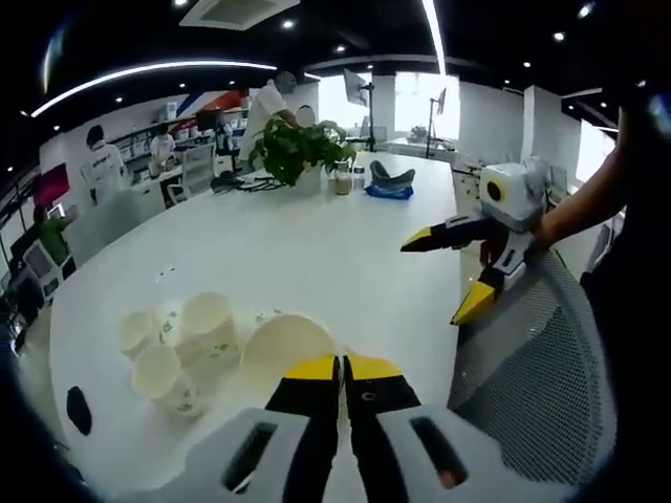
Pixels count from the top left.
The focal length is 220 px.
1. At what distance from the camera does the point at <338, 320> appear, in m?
About 0.326 m from the camera.
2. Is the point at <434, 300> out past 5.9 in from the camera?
yes
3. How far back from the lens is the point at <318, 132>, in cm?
About 70.8 cm.
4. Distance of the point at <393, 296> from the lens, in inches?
14.4 in, roughly.
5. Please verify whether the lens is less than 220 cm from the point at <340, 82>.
no
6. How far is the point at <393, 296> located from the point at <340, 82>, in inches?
Best guess: 238.2 in.
